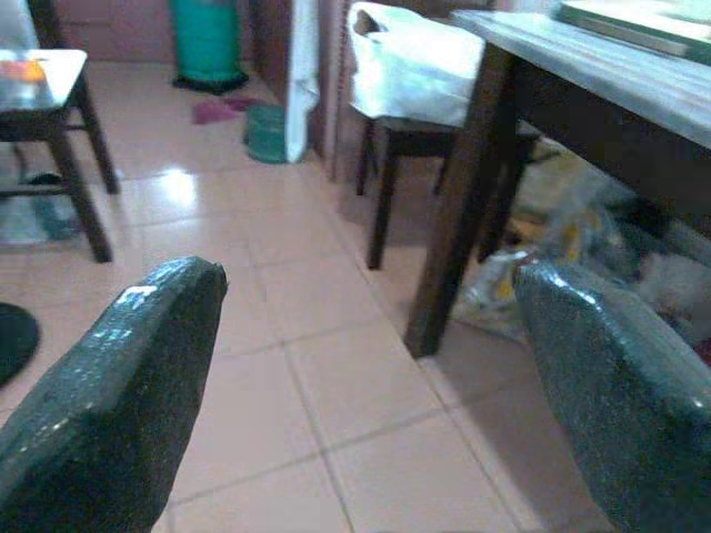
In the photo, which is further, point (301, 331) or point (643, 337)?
point (301, 331)

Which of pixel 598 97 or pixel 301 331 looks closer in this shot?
pixel 598 97

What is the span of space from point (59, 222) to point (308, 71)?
2.860 feet

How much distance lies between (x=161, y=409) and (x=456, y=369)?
101.9 centimetres

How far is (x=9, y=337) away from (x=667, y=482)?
117.5 centimetres

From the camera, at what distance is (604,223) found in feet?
3.118

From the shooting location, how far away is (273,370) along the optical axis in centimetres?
97.8

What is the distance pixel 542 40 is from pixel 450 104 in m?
0.461

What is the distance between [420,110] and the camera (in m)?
1.034

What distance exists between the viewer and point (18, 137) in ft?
3.000

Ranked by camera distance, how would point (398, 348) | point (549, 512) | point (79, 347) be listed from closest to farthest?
point (79, 347), point (549, 512), point (398, 348)

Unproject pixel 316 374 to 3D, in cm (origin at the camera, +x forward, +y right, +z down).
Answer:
(97.9, -9.1, 24.4)

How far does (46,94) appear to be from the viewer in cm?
95.9

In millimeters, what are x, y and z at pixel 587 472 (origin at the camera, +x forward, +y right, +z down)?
(76, 38, 35)

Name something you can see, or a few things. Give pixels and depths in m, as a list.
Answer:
- bench leg (462, 211): 0.771 m

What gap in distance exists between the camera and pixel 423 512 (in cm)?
80.0

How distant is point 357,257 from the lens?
1295 millimetres

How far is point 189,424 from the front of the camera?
0.274ft
